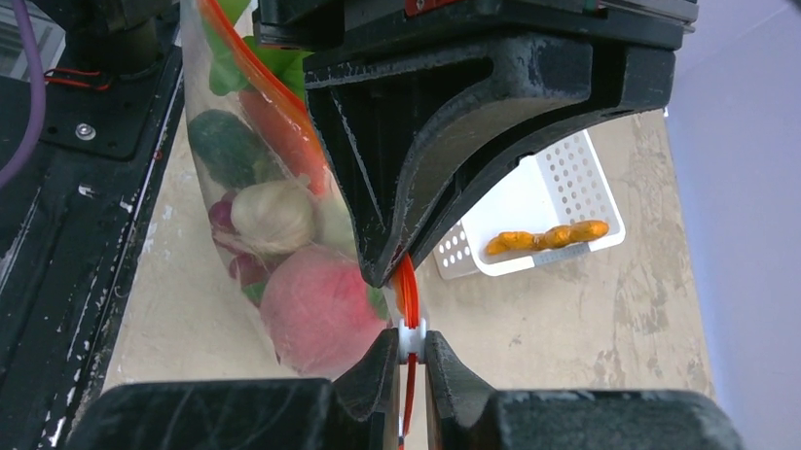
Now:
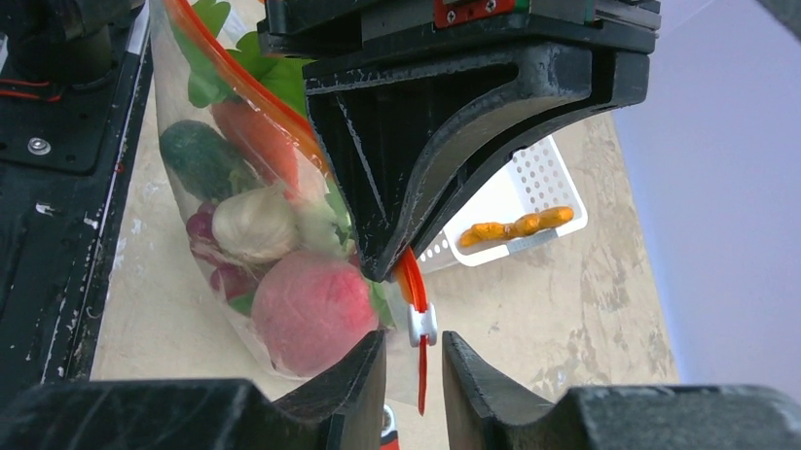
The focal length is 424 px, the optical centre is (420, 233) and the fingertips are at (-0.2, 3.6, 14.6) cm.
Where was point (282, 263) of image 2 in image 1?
[294, 257]
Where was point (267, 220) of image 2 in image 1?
[282, 212]
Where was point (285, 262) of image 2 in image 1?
[297, 256]
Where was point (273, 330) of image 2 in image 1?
[280, 324]
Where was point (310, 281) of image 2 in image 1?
[319, 277]
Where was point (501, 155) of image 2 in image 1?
[504, 162]
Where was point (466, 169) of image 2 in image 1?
[465, 175]
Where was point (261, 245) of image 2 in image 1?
[273, 236]
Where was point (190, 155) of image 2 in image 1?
[215, 143]
